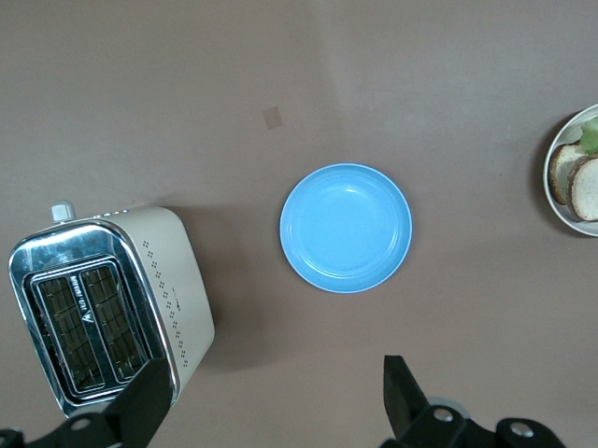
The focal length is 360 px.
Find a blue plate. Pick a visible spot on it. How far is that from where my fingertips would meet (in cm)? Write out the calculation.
Where the fingertips would meet: at (279, 364), depth ≈ 16.4 cm
Blue plate: at (346, 219), depth ≈ 55.8 cm
Forward = object depth − fingertip depth = 55.8 − 16.4 = 39.4 cm
Right of the fingertips ≈ 7.8 cm
Down from the fingertips ≈ -7.5 cm
Straight-line distance = √(forward² + right² + down²) = √(39.4² + 7.8² + (-7.5)²) = 40.9 cm
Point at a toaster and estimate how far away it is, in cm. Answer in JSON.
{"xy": [108, 288], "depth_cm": 42.3}
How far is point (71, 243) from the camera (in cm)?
39.5
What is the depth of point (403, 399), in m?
0.119
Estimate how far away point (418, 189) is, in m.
0.557
